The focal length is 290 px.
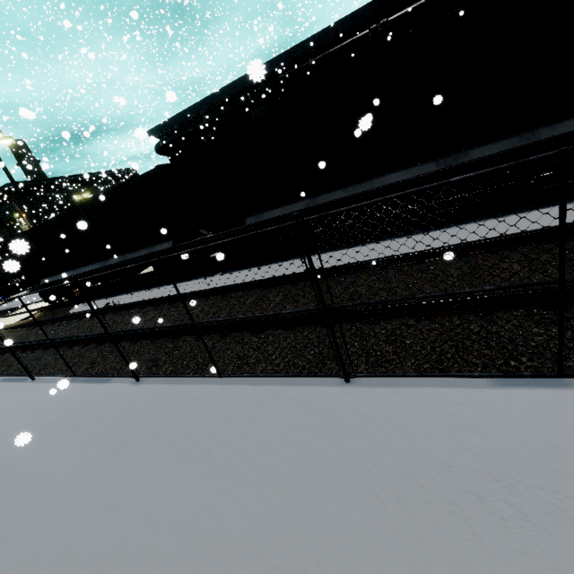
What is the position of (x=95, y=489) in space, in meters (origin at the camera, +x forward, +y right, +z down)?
(3.86, -2.57, 2.72)

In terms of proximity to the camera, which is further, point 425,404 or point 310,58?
point 310,58

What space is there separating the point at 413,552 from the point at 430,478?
0.58 meters

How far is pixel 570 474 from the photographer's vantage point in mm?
2121

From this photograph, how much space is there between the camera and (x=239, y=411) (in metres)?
4.04

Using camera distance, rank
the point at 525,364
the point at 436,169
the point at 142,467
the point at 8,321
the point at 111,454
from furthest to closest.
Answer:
the point at 8,321 > the point at 436,169 > the point at 111,454 > the point at 142,467 > the point at 525,364

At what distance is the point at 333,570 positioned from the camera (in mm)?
2307

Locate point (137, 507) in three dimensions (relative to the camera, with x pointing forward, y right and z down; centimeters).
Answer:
(341, -178, 262)

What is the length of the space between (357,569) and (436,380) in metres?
1.91

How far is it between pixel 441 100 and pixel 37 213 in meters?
60.6

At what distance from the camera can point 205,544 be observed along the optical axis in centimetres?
278

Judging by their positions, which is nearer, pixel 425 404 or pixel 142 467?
pixel 425 404

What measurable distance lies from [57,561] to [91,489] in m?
0.82

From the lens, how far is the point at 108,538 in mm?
3154

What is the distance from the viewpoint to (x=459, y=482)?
244cm

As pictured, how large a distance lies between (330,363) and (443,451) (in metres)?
1.68

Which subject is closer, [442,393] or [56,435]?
[442,393]

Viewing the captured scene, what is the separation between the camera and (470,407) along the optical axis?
2842 mm

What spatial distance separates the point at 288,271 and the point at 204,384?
4514mm

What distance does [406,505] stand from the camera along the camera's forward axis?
8.34 ft

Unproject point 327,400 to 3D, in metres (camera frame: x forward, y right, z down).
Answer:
(3.58, 0.51, 1.41)

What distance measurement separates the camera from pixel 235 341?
5395 millimetres

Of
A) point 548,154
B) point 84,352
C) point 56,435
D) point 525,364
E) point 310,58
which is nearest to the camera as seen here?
point 548,154
